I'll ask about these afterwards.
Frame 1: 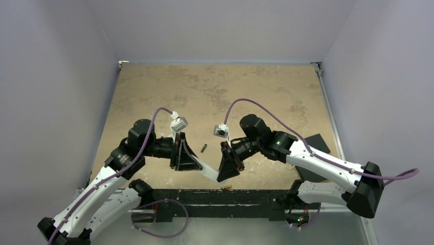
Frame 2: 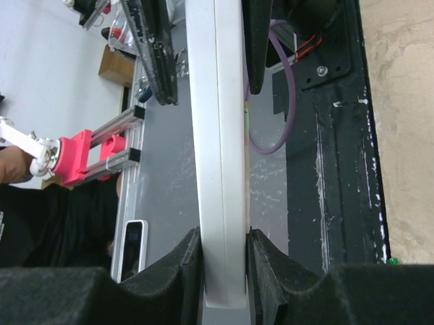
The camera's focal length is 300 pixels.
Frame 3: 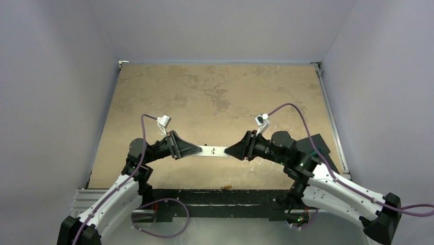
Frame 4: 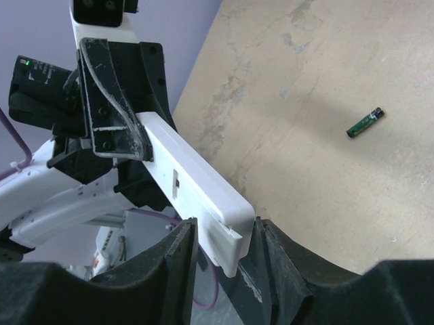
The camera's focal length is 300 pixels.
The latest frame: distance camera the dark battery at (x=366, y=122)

12.3 in from the camera.

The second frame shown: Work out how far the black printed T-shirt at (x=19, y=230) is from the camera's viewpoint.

Depth: 36.6 in.

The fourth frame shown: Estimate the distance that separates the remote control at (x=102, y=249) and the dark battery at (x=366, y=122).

approx 31.0 in

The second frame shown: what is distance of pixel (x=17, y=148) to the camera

About 35.6 in from the camera.

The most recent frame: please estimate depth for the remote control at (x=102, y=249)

33.7 in, roughly.

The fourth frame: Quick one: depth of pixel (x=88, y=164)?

Roughly 15.1 in from the viewpoint.

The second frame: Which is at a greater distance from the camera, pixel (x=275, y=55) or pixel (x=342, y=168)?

Pixel (x=275, y=55) lies farther out.

